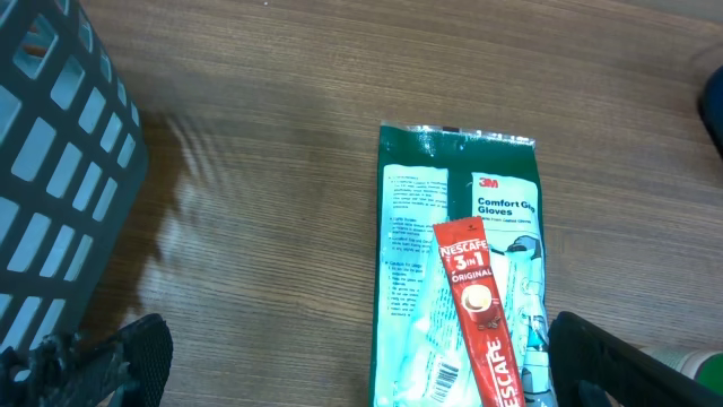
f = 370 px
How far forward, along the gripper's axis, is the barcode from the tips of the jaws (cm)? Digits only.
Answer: 8
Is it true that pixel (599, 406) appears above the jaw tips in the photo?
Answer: no
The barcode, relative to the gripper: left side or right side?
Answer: right
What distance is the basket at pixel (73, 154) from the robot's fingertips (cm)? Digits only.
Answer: 18
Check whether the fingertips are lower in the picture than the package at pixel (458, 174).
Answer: yes
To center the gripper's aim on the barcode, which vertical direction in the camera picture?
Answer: down
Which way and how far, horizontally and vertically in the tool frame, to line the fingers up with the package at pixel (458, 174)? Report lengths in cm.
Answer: right 8, down 4
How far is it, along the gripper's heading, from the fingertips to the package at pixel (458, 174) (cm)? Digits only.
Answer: 20
